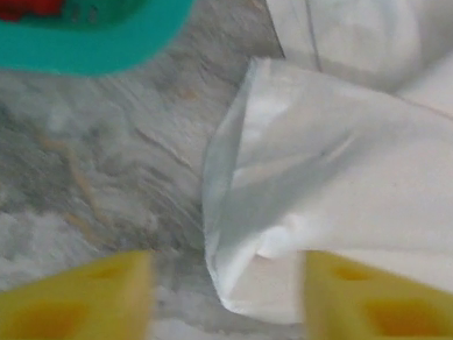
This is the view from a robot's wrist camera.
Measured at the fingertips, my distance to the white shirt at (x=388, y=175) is 18.0cm.
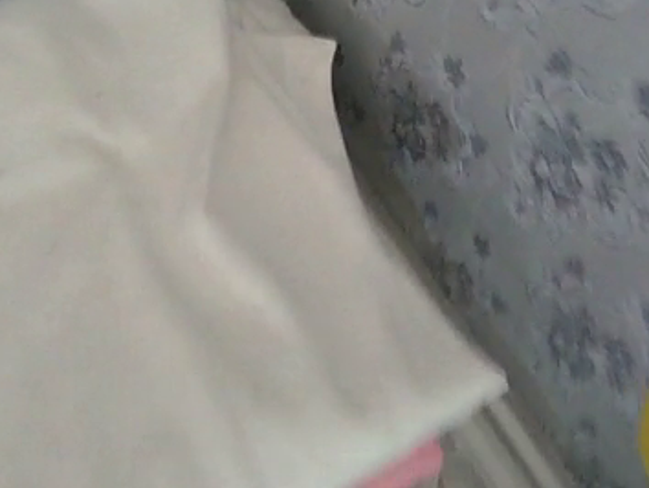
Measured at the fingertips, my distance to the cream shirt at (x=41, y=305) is 15.5cm.
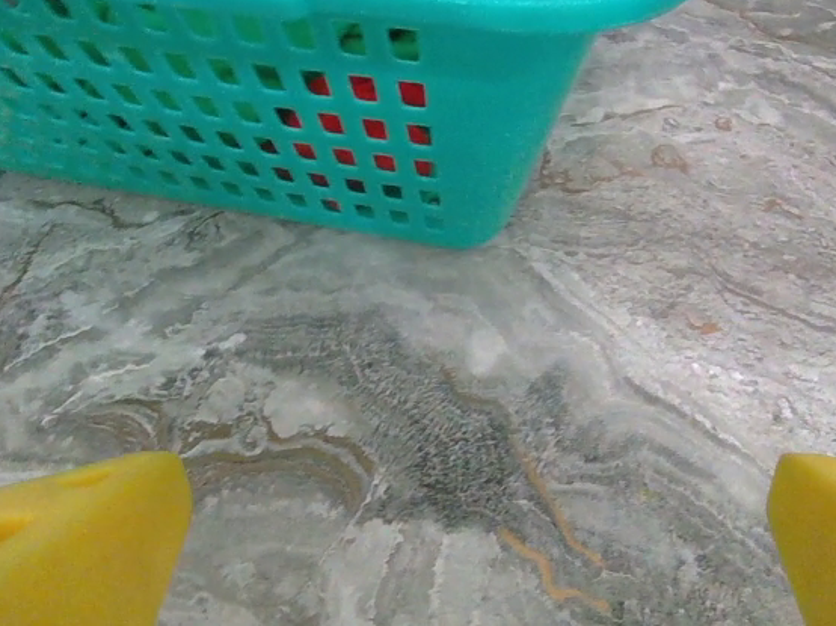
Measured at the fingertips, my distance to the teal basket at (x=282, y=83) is 9.3cm.
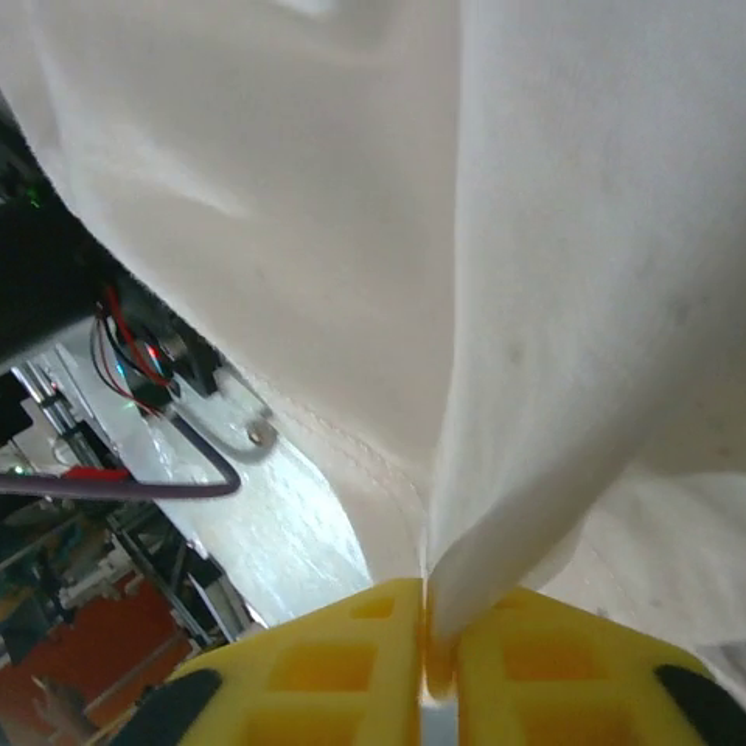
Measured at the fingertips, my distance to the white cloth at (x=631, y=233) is 6.1cm.
